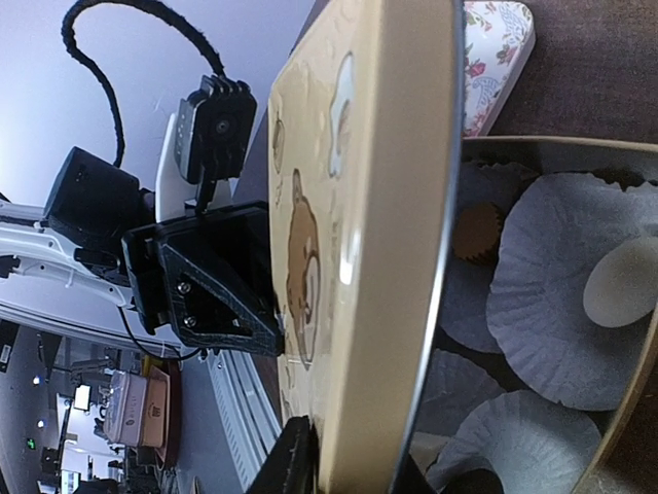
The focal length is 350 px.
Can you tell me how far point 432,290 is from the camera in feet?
0.17

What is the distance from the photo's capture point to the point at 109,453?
2.66m

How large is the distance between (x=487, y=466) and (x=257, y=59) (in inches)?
29.57

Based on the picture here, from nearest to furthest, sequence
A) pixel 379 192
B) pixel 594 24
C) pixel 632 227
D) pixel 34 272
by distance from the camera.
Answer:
pixel 379 192
pixel 632 227
pixel 594 24
pixel 34 272

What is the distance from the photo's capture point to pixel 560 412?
0.11 metres

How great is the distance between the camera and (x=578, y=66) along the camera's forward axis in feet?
0.45

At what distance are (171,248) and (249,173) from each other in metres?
0.47

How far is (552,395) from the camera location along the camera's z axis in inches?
4.37

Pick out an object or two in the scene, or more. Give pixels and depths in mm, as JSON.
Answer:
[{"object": "tray", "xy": [499, 46], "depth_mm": 184}, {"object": "light brown chocolate", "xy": [475, 230], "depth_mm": 154}, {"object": "cream-white chocolate", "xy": [622, 283], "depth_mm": 95}]

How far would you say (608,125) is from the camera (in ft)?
0.40

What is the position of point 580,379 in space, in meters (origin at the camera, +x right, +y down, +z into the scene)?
(0.095, 0.052, 0.105)

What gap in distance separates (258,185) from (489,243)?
1.472 feet

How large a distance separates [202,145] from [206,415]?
49.5cm

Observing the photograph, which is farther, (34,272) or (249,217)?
(34,272)

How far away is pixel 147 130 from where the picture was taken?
0.61 meters

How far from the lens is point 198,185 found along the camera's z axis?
0.18 m

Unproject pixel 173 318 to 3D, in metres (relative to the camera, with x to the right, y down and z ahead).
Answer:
(-0.093, 0.043, 0.184)

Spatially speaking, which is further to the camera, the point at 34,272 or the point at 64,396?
the point at 64,396
